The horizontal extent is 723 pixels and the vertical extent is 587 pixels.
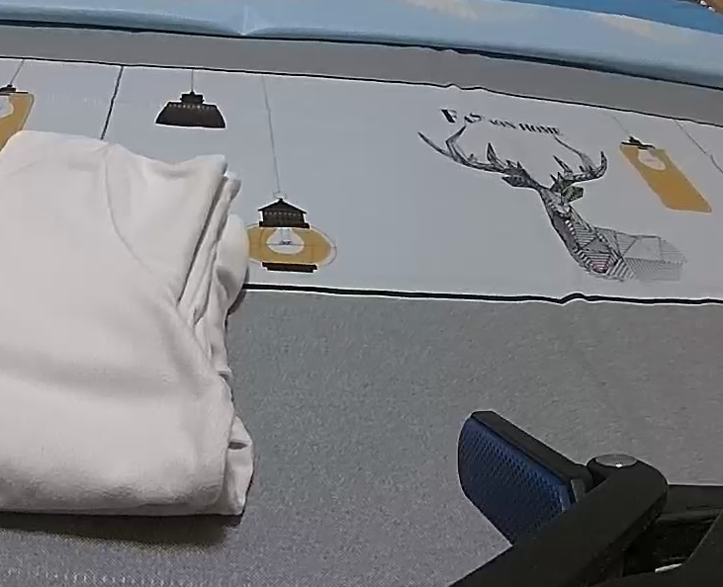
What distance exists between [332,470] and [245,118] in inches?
13.88

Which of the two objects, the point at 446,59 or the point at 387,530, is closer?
the point at 387,530

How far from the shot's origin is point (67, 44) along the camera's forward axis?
65.8 centimetres

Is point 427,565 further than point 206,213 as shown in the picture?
No

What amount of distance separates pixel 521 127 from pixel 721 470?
39.1 centimetres

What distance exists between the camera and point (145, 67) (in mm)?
649

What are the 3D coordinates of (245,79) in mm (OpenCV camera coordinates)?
(-104, -198, 660)

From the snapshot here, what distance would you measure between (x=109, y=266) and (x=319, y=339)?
0.12 metres

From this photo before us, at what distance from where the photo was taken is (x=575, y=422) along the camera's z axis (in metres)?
0.40

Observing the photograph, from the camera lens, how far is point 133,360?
309mm

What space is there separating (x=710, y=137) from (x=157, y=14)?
0.63 m

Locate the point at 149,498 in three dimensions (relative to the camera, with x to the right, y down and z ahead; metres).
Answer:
(-0.081, 0.082, 0.277)

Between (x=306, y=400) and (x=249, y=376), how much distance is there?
0.106 ft

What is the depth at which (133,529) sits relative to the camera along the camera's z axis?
0.973 feet

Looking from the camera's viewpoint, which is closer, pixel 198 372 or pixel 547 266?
pixel 198 372

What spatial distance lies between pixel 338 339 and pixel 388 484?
9.9 cm

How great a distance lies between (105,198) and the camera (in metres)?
0.39

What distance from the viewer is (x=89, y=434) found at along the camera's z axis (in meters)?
0.28

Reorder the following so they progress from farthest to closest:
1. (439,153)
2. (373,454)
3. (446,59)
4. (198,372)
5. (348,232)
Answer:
(446,59) > (439,153) > (348,232) > (373,454) > (198,372)

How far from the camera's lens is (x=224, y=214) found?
405mm

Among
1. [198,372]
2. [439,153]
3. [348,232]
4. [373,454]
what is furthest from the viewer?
[439,153]

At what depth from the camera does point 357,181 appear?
0.55m

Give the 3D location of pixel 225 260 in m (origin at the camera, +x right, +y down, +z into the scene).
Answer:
(-0.075, -0.018, 0.408)
